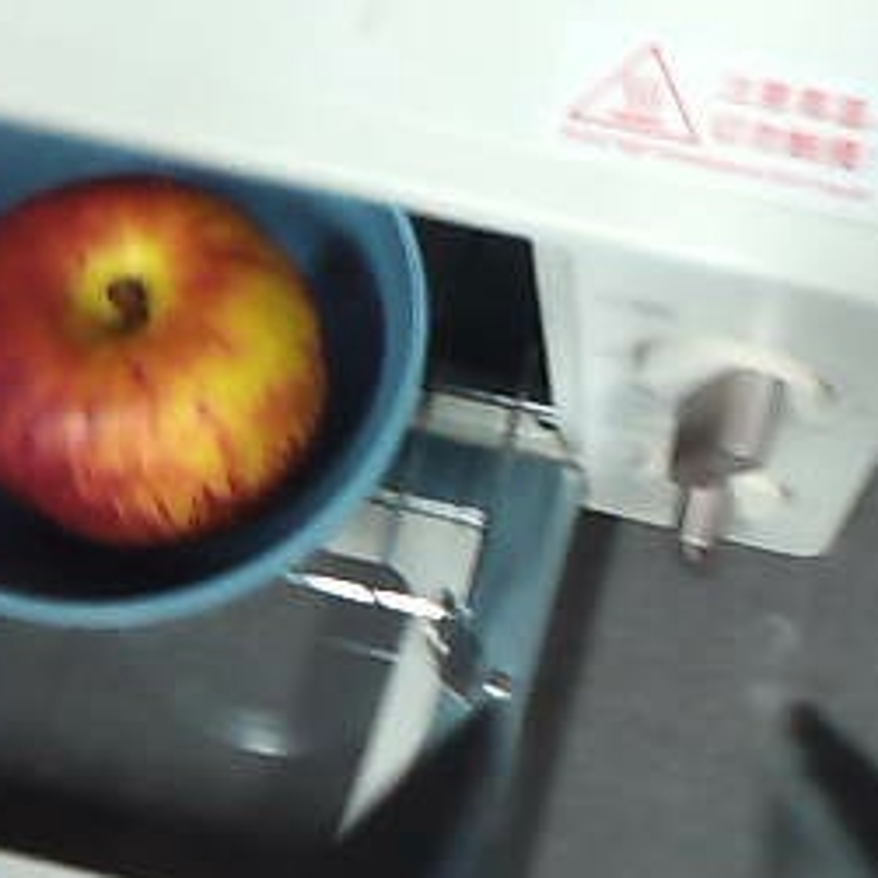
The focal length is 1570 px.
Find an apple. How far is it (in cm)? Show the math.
Pixel: (127, 334)
Opposite edges: (3, 486), (260, 228)
Span in pixels = sqrt((260 - 3)**2 + (486 - 228)**2) = 364 px
True span ~ 6.7 cm
Distance from the camera = focal length * true span / span in pixels = 1570 * 6.7 / 364 = 28.9 cm
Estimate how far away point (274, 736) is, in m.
0.42
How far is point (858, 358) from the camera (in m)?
0.24
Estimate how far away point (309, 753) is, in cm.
41.9
